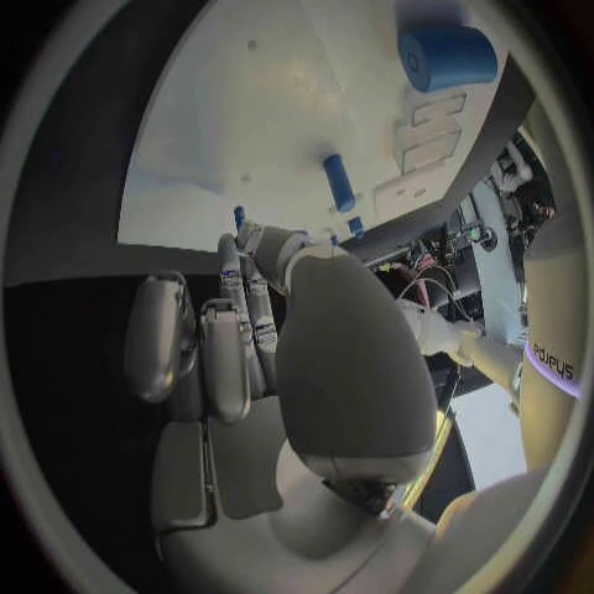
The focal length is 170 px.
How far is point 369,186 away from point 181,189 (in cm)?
21.2

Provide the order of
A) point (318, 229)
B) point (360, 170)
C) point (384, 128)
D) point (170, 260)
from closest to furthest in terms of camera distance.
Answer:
point (384, 128) < point (360, 170) < point (170, 260) < point (318, 229)

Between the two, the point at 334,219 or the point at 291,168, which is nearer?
the point at 291,168

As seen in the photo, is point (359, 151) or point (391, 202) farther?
point (391, 202)

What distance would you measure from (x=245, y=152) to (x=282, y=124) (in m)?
0.03

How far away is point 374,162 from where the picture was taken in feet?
0.48

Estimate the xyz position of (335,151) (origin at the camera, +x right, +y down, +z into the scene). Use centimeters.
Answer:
(3.9, -10.4, 12.6)

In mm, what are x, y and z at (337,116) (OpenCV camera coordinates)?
(32, -105, 93)

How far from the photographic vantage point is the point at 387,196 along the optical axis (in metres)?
0.21

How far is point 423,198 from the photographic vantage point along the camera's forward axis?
0.785 ft

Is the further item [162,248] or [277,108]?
[162,248]

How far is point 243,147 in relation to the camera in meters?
0.10

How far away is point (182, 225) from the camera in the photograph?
0.501 feet

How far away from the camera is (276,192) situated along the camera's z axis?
0.16 metres

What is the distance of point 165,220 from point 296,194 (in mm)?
142

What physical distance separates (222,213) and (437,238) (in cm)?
77.7

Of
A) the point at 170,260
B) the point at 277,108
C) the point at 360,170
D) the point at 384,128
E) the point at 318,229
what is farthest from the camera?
the point at 318,229

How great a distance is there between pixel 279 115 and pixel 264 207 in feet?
0.31

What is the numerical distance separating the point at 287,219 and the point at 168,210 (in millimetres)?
146

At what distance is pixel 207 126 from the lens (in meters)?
0.07

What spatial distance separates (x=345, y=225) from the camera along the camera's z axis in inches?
11.51

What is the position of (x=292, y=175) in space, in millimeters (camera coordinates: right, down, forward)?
(0, -92, 143)

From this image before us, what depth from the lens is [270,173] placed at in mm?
133
